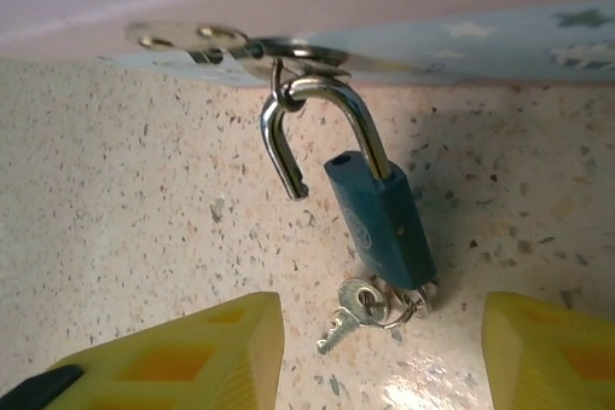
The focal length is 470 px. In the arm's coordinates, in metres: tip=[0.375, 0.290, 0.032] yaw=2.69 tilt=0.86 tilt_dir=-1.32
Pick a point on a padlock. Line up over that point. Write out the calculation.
Padlock: pixel (379, 221)
Where the gripper would land: (436, 300)
Gap right in the image ≈ 0.000 m
Gap up in the image ≈ 0.018 m
Image right, in the arm's axes = (cos(yaw), sin(yaw)) = (cos(2.69), sin(2.69)) = (-0.900, 0.436)
Image up, in the arm's axes = (-sin(yaw), cos(yaw)) = (-0.436, -0.900)
Move = gap right × image right + gap up × image up = 0.000 × (-0.900, 0.436) + 0.018 × (-0.436, -0.900) = (-0.008, -0.016) m
Target = tip + move = (0.375, 0.290) + (-0.008, -0.016) = (0.367, 0.274) m
Length of the move = √((-0.008)² + (-0.016)²) = 0.018 m
Lined up to begin with (within 0.02 m)? 0.018 < 0.02, so yes
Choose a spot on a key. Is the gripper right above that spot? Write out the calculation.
Key: pixel (355, 315)
Where the gripper would land: (436, 300)
Gap right in the image ≈ -0.025 m
Gap up in the image ≈ -0.006 m
Image right, in the arm's axes = (cos(yaw), sin(yaw)) = (cos(2.69), sin(2.69)) = (-0.900, 0.436)
Image up, in the arm's axes = (-sin(yaw), cos(yaw)) = (-0.436, -0.900)
Move = gap right × image right + gap up × image up = -0.025 × (-0.900, 0.436) + (-0.006) × (-0.436, -0.900) = (0.025, -0.005) m
Target = tip + move = (0.375, 0.290) + (0.025, -0.005) = (0.400, 0.285) m
Length of the move = √(0.025² + (-0.005)²) = 0.025 m
Lined up (within 0.02 m)? 0.025 ≥ 0.02, so no
